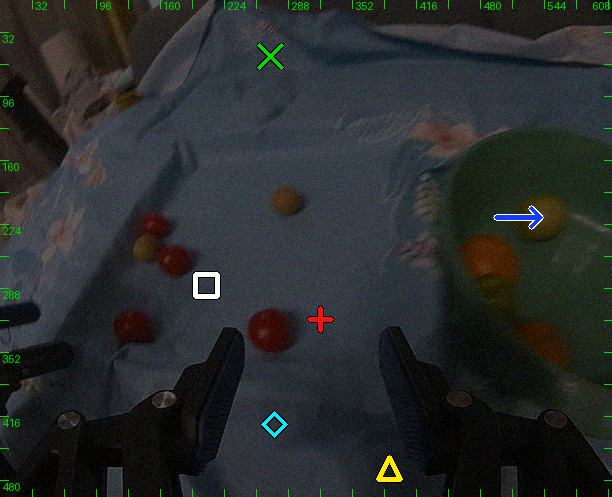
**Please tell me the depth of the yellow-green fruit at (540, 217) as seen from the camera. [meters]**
about 0.210m

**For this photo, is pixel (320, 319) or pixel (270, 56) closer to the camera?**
pixel (320, 319)

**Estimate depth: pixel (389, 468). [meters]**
about 0.138m

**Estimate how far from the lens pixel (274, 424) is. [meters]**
about 0.168m

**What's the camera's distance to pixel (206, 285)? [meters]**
about 0.266m

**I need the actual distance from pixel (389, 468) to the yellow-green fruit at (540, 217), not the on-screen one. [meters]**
about 0.202m

